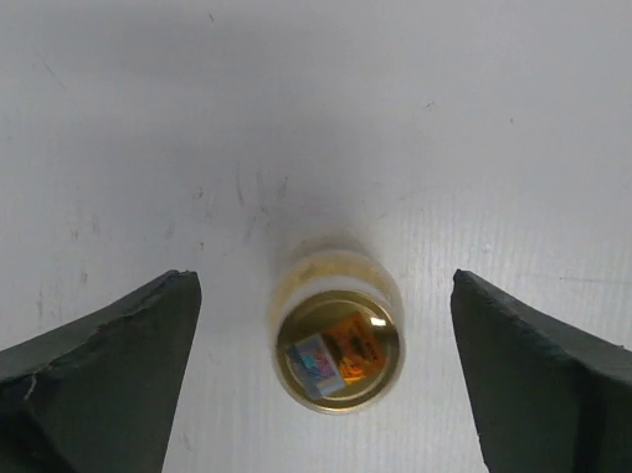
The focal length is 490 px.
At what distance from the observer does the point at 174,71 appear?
0.737 ft

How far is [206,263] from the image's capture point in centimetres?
23.4

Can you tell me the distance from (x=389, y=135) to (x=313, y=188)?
43 mm

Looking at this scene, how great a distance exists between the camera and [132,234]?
23.2 centimetres

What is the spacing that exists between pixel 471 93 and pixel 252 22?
0.353ft

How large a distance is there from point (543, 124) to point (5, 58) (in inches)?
10.04

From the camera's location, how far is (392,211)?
23.2 cm

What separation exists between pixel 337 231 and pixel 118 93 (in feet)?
0.40

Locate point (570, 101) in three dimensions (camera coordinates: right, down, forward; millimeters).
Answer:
(121, -65, 227)

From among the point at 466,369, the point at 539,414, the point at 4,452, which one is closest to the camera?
the point at 4,452

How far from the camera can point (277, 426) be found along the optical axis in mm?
242

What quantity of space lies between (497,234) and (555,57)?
0.288 feet

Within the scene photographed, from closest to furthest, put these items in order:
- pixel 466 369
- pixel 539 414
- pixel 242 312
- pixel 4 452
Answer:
pixel 4 452 < pixel 539 414 < pixel 466 369 < pixel 242 312

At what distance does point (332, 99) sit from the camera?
0.23 m

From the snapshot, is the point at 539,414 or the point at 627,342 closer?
the point at 539,414

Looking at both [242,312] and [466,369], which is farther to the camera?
[242,312]

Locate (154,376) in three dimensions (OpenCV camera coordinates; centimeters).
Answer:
(-3.8, 3.3, 11.5)

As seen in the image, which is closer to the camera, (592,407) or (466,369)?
(592,407)

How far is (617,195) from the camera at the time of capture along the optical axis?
232 millimetres

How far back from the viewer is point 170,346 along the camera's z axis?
127 mm

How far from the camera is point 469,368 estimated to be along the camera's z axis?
130 millimetres

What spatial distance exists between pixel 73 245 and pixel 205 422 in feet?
0.35

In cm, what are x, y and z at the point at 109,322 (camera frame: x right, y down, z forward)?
(-4.2, 1.7, 9.9)
